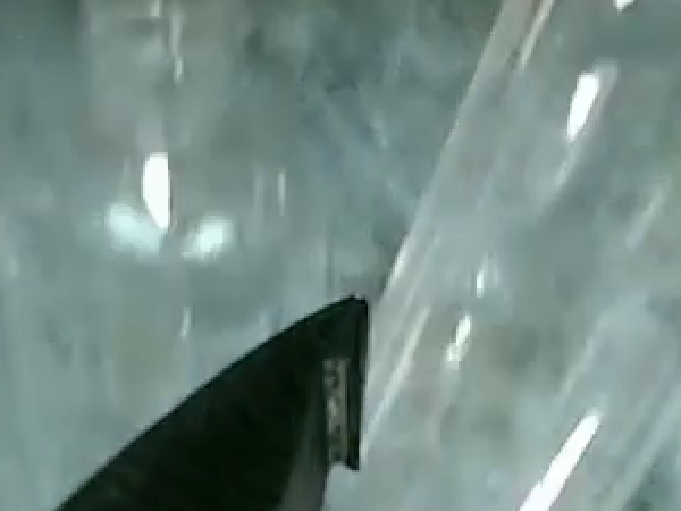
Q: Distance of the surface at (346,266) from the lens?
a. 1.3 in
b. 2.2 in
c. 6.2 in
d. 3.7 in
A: c. 6.2 in
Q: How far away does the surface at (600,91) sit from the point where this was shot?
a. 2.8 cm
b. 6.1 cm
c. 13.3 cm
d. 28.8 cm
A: c. 13.3 cm
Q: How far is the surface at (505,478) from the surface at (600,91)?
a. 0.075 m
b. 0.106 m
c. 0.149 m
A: a. 0.075 m
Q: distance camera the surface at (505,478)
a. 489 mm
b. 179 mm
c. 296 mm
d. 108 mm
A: b. 179 mm
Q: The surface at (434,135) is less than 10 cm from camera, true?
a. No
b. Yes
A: a. No
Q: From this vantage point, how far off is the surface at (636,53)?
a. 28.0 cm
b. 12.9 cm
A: b. 12.9 cm
